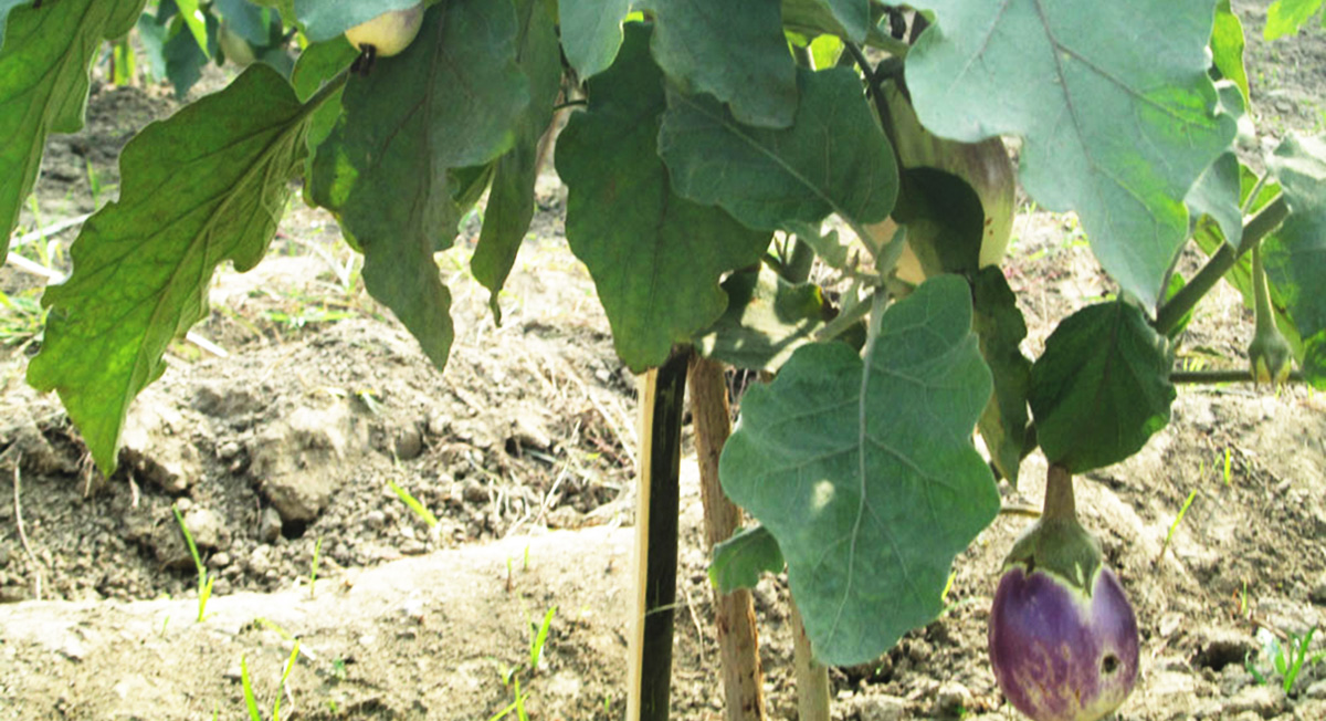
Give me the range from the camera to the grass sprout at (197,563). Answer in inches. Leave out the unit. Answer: 57.8
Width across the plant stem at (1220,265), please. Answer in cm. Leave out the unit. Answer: 1.0
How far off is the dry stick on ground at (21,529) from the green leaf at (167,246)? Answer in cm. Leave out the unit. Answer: 70.5
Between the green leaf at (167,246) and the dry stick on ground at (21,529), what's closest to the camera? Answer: green leaf
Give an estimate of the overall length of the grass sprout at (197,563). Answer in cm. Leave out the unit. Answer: 8.3
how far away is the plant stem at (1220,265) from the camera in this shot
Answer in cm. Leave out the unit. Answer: 89.3
